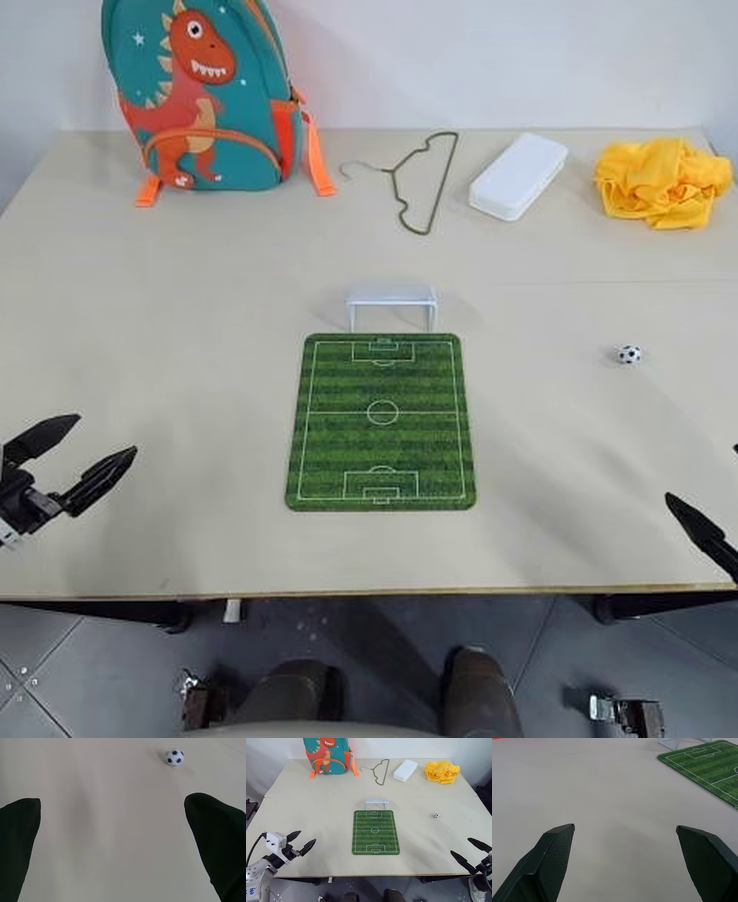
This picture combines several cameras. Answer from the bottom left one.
**Question:** For a two-finger grasp, how wide is the ball at 174,757? Use cm.
**Answer:** Something like 2.4 centimeters.

